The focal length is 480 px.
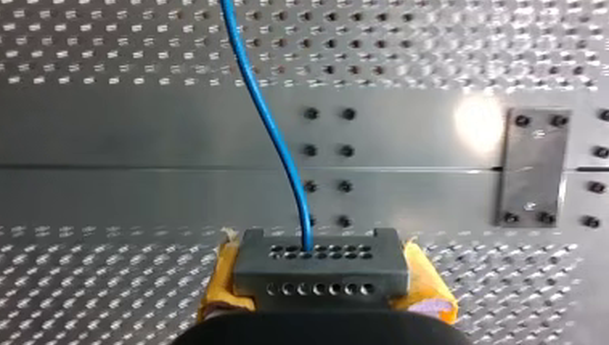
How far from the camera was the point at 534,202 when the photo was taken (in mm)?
402

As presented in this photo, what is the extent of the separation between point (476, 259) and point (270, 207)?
0.183 m

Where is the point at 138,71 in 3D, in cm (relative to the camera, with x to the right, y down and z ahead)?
(-13.1, -8.0, 39.1)

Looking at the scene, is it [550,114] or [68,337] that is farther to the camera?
[68,337]

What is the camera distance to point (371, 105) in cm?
39.4

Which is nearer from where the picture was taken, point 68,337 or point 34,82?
point 34,82

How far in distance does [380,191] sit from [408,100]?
0.079 m

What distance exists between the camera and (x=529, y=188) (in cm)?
40.1

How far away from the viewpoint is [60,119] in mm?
398

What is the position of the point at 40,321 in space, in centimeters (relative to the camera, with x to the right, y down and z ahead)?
(-23.2, 13.2, 42.6)

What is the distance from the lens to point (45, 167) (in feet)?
1.333

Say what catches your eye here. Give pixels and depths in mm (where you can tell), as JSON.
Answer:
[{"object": "grey connector block", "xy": [320, 255]}, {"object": "metal plate", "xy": [535, 169], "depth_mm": 398}, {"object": "blue cable", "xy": [270, 124]}]

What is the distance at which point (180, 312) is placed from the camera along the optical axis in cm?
42.4

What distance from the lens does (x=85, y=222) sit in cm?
41.2

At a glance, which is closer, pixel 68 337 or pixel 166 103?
pixel 166 103

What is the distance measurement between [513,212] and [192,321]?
29.3 centimetres

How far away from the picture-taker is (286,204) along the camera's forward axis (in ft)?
1.339

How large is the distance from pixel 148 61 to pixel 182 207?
121 mm
